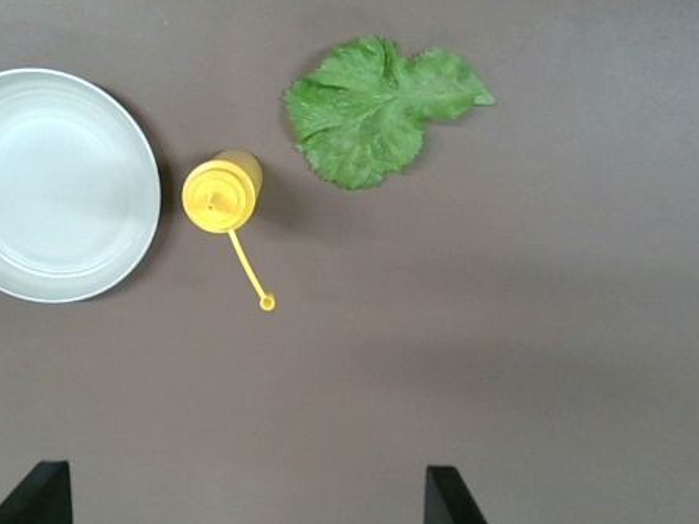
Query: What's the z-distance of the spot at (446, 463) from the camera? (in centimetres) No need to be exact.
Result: Depth: 61 cm.
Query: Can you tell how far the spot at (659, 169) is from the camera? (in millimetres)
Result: Looks like 554 mm.
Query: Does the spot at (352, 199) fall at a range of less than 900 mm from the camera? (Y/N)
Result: Y
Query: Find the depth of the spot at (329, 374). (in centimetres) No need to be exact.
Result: About 57 cm from the camera.
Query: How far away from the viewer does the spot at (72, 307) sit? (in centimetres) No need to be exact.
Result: It's roughly 54 cm from the lens.
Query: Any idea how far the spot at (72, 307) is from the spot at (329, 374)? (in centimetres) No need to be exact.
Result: I'd say 25 cm.
